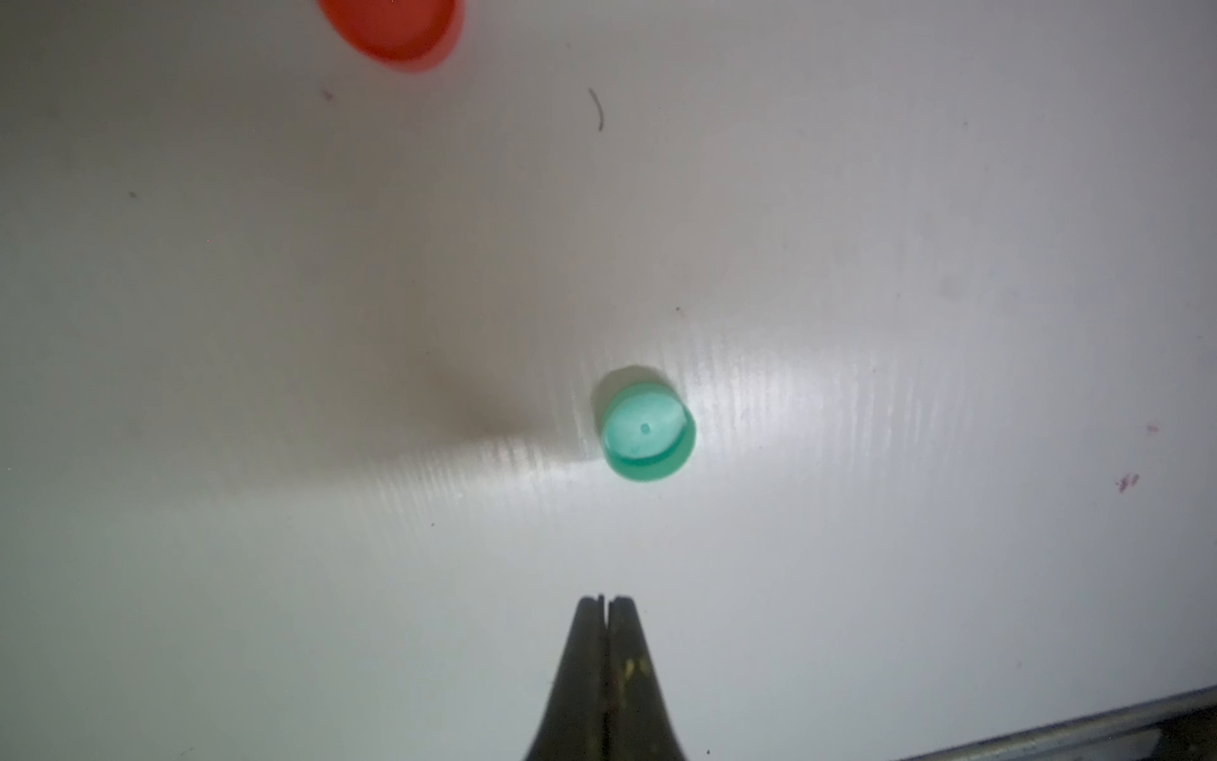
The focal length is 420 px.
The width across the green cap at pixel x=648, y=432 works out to 27 mm.
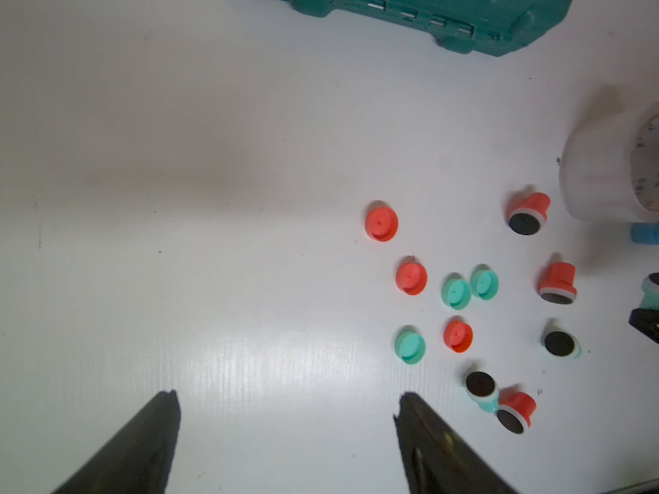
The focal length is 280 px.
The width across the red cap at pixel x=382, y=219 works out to 28 mm.
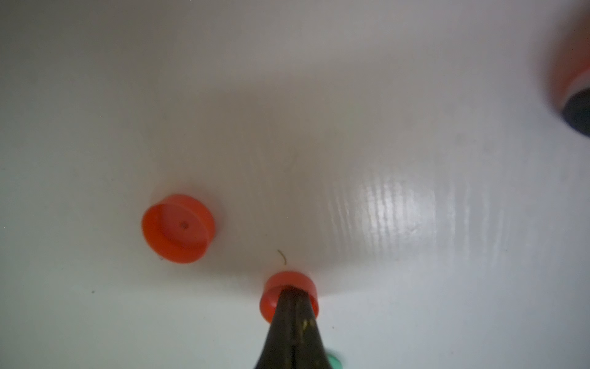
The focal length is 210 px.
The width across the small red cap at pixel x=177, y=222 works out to 27 mm.
